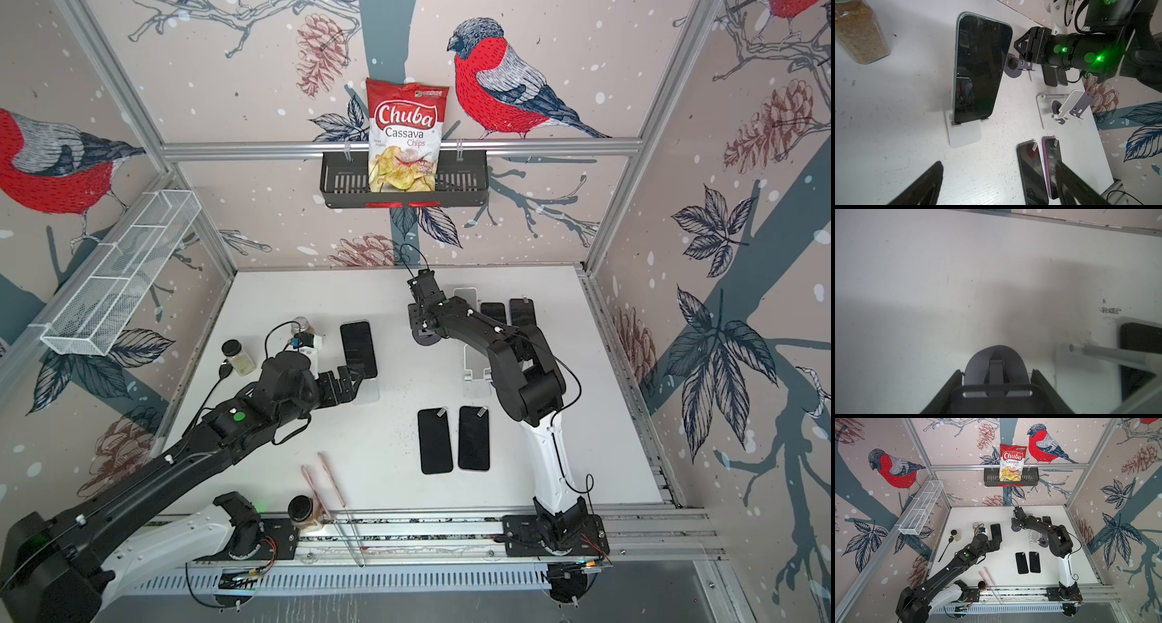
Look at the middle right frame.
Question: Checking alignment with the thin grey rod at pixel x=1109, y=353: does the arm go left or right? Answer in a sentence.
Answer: To line up with the thin grey rod at pixel x=1109, y=353, the gripper must shift right.

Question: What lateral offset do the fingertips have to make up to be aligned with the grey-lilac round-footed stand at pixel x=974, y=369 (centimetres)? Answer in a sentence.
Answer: The lateral offset of the grey-lilac round-footed stand at pixel x=974, y=369 from the gripper fingertips is 2.9 centimetres left.

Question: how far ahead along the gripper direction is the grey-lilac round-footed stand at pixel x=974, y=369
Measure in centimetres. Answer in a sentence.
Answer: Moving straight along its axis, the tool tip reaches the level of the grey-lilac round-footed stand at pixel x=974, y=369 after 4.1 centimetres.

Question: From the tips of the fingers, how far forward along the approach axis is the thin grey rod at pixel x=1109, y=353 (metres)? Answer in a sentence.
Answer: Measured along the approach axis, the fingertips are short of the thin grey rod at pixel x=1109, y=353 by 0.012 metres.

